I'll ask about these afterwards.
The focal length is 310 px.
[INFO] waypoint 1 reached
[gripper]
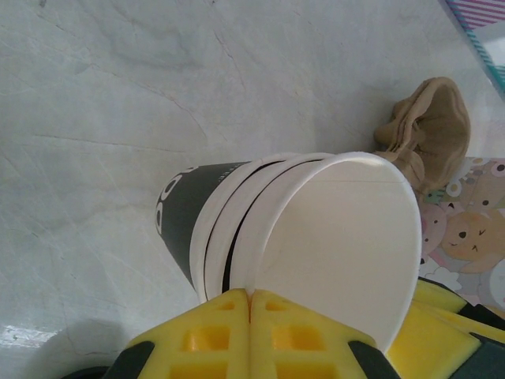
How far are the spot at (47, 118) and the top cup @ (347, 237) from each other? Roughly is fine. ~196 millimeters
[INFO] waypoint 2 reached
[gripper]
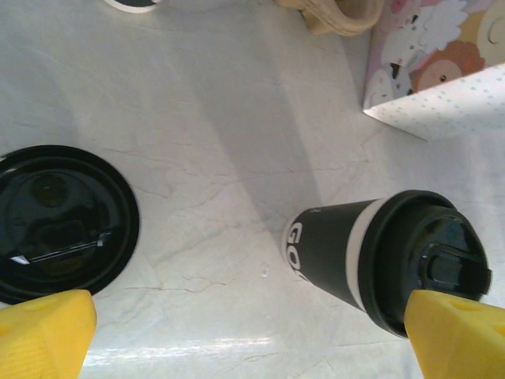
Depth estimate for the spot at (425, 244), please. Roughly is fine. ~168 millimeters
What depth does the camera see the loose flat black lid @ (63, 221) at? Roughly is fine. ~188 millimeters
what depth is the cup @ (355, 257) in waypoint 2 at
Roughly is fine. ~174 millimeters
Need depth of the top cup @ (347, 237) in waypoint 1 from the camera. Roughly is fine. ~153 millimeters
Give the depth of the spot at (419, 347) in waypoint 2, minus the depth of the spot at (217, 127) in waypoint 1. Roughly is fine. -168 millimeters
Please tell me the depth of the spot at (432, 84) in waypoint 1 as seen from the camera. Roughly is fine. ~307 millimeters
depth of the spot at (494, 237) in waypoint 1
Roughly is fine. ~298 millimeters
